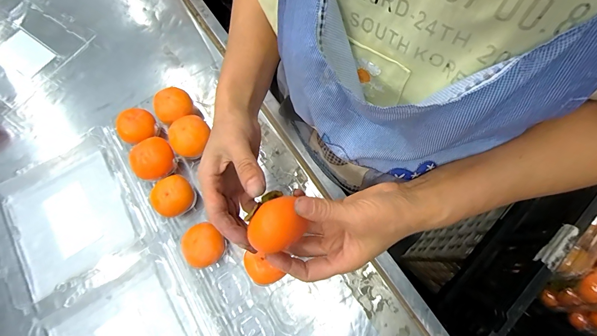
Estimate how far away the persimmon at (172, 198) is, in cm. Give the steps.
Edges: (148, 196), (195, 196)
True size ≈ 6.7 cm
Size in pixels = 195 - 148 = 47 px
Focal length ≈ 290 px
Depth = focal length × true size / size in pixels = 290 × 6.7 / 47 = 41.3 cm
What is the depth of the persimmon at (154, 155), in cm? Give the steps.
Edges: (128, 158), (174, 158)
True size ≈ 6.8 cm
Size in pixels = 174 - 128 = 46 px
Depth = focal length × true size / size in pixels = 290 × 6.8 / 46 = 42.9 cm
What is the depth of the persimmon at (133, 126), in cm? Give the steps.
Edges: (115, 126), (156, 126)
True size ≈ 6.3 cm
Size in pixels = 156 - 115 = 41 px
Depth = focal length × true size / size in pixels = 290 × 6.3 / 41 = 44.6 cm
